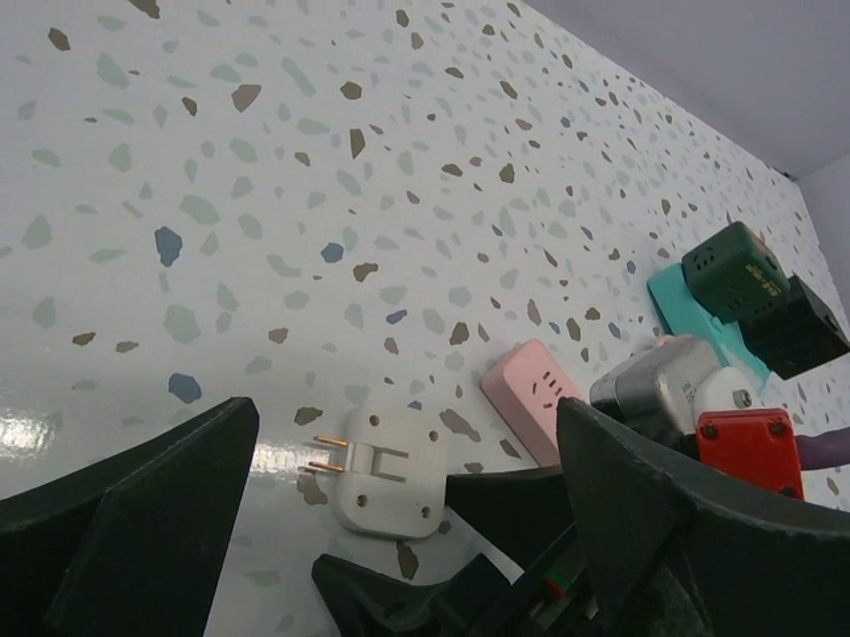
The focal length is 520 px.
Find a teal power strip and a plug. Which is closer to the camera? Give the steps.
Teal power strip: pixel (685, 317), depth ≈ 44.5 cm
Plug: pixel (526, 384), depth ≈ 31.5 cm
Compare the depths: 31.5 < 44.5
Closer: plug
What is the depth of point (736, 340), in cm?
45.1
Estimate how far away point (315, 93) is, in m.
0.345
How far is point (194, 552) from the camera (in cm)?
10.7
